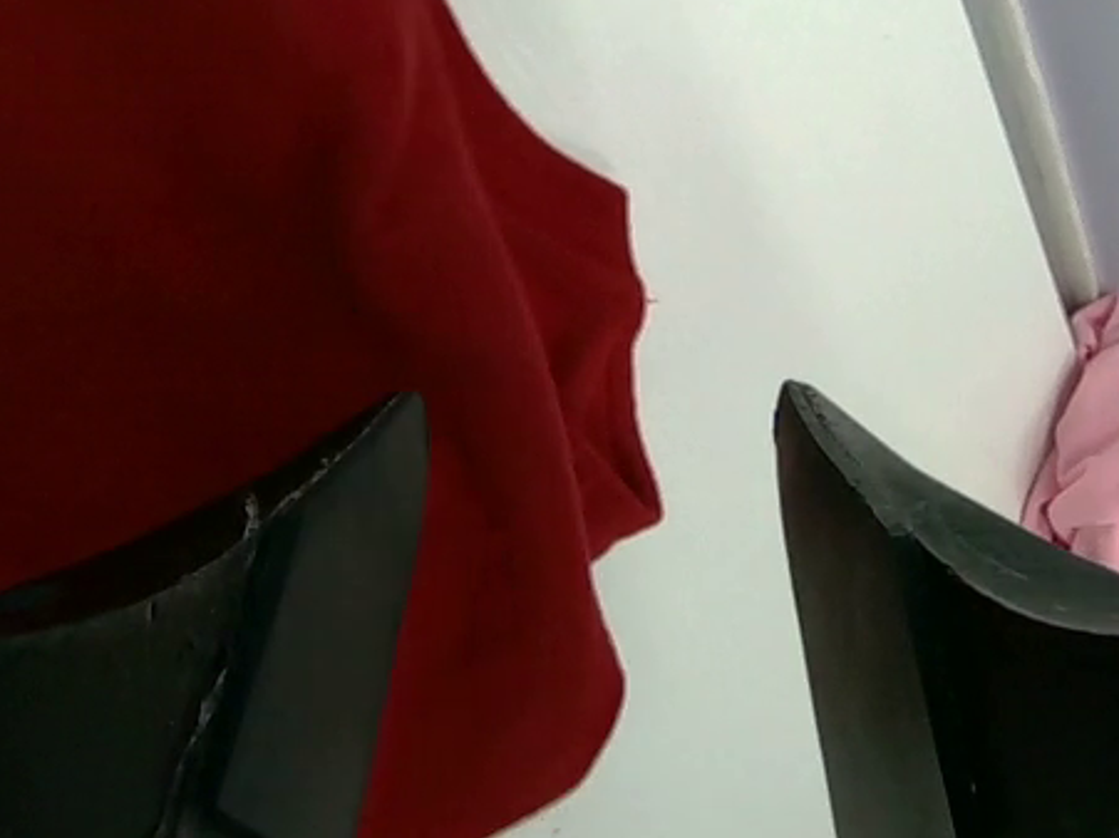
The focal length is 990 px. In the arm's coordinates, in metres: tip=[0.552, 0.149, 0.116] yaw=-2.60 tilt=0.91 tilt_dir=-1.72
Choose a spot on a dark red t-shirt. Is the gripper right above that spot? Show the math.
Dark red t-shirt: pixel (135, 122)
Where the gripper would land: (434, 335)
Offset right in the image ≈ -0.045 m
Offset up in the image ≈ 0.042 m
Image right, in the arm's axes = (cos(yaw), sin(yaw)) = (cos(-2.60), sin(-2.60)) = (-0.857, -0.516)
Image up, in the arm's axes = (-sin(yaw), cos(yaw)) = (0.516, -0.857)
Move = offset right * image right + offset up * image up = -0.045 * (-0.857, -0.516) + 0.042 * (0.516, -0.857) = (0.060, -0.013) m
Goal = tip + move = (0.552, 0.149) + (0.060, -0.013) = (0.612, 0.136) m
Length of the move = sqrt(0.060^2 + (-0.013)^2) = 0.061 m
Lined up (within 0.02 m)? 0.061 >= 0.02, so no
